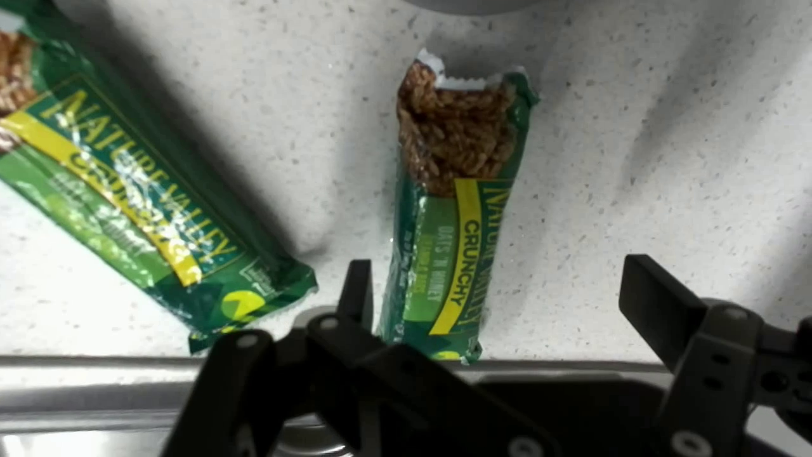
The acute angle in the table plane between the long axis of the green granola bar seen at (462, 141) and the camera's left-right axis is 84 deg.
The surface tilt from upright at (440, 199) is 83 deg.
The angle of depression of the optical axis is 57 deg.
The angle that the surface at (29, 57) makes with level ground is 30 deg.
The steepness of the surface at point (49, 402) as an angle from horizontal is 1 deg.
